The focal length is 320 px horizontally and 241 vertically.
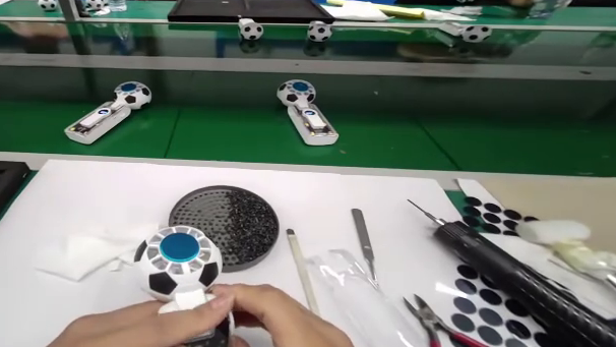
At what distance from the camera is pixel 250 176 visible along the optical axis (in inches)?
16.08

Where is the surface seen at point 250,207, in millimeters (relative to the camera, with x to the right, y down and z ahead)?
(-64, 51, 375)

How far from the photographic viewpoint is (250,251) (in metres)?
0.34

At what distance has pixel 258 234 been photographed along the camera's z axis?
1.159ft

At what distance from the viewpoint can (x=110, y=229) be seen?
1.066 ft

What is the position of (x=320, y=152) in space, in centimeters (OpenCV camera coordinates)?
(1.8, -4.3, 51.3)

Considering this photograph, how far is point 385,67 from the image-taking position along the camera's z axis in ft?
2.51

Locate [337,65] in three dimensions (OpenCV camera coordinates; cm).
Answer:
(7.4, -33.3, 75.3)

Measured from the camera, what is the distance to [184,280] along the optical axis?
220mm

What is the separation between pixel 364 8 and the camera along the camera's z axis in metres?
1.07

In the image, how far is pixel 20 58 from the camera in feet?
2.00

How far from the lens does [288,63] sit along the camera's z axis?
2.300 feet
